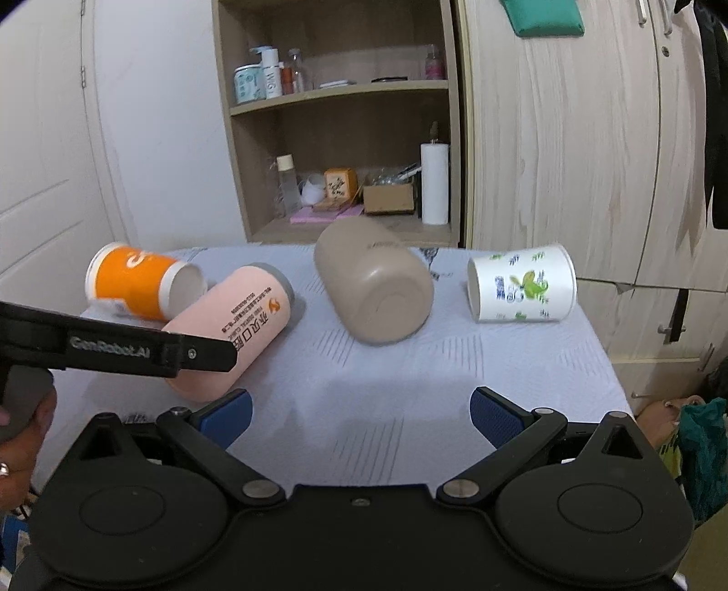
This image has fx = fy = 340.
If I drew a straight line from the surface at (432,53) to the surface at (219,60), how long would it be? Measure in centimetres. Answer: 51.9 cm.
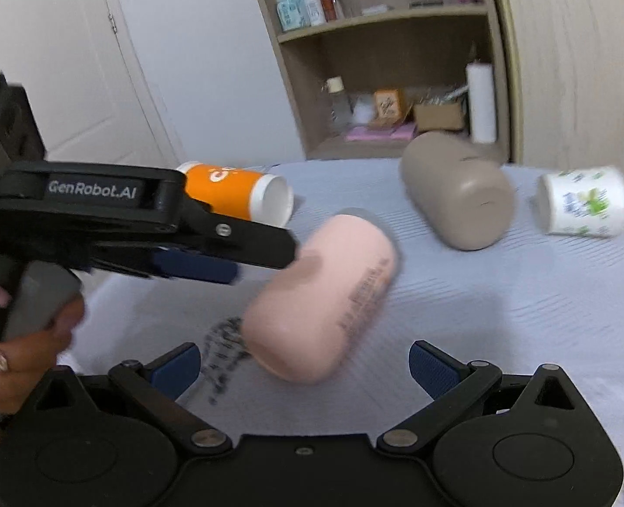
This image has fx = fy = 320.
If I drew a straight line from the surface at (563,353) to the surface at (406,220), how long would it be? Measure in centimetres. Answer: 19.5 cm.
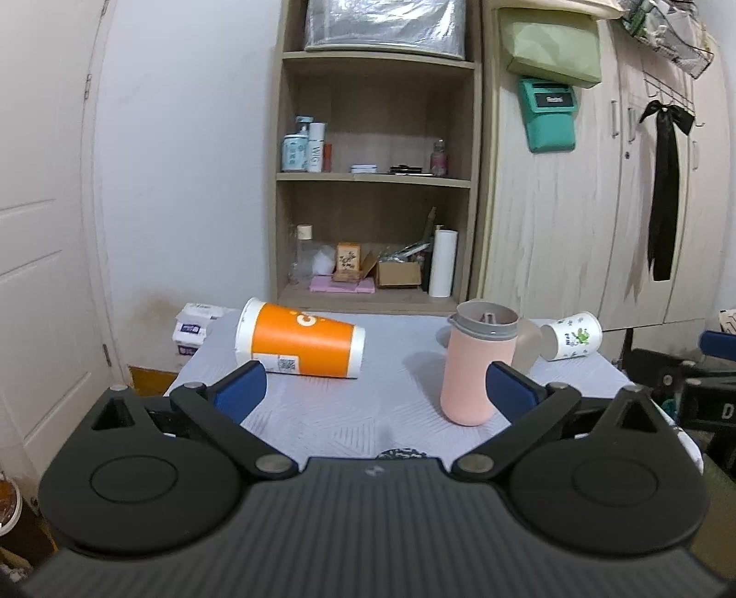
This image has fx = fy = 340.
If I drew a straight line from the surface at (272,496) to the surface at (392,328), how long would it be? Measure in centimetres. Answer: 48.1 cm.
